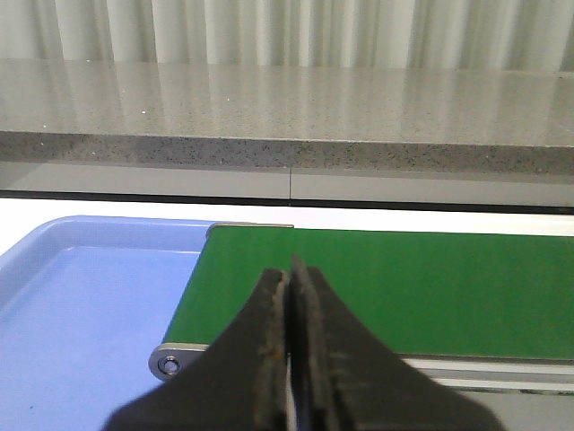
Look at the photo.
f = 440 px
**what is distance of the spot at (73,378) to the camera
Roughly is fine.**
Approximately 33cm

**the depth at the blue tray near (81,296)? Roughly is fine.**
Approximately 42cm

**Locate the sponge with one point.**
Not visible

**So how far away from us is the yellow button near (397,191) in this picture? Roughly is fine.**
Not in view

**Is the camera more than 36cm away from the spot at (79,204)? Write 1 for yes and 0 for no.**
1

